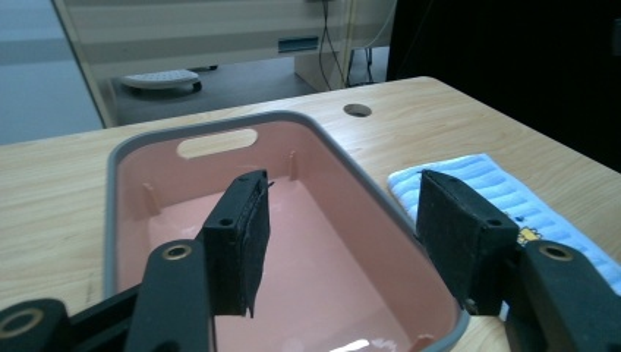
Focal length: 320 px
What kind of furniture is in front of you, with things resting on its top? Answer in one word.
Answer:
Table
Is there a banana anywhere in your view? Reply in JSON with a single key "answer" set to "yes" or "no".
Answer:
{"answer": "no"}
Which is nearer in depth, point (453,323) or the folded blue striped towel at (506,192)?
Answer:
Closer: point (453,323)
Who is nearer to the camera, point (314,321) or point (21,47)?
Answer:
Should be point (314,321).
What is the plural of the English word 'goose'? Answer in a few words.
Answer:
The plural is 'geese'.
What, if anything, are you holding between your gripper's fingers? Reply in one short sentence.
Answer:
I'm not holding anything between my fingers.
